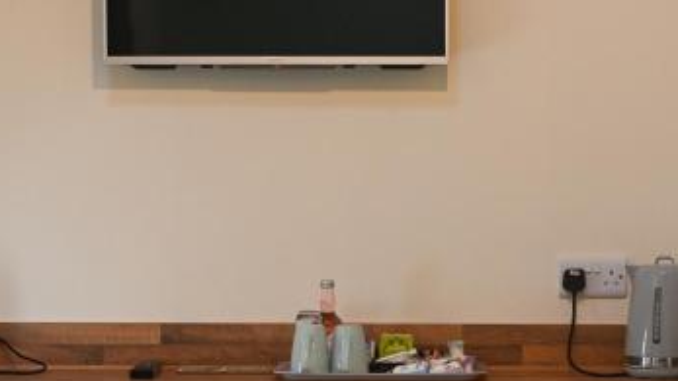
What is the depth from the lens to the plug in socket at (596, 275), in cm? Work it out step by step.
Edges: (558, 278), (628, 278)
Real size across the view ≈ 16.1 cm
Apparent size = 628 − 558 = 70 px
Focal length ≈ 1220 px
Distance = focal length × real size / apparent size = 1220 × 16.1 / 70 = 280.6 cm
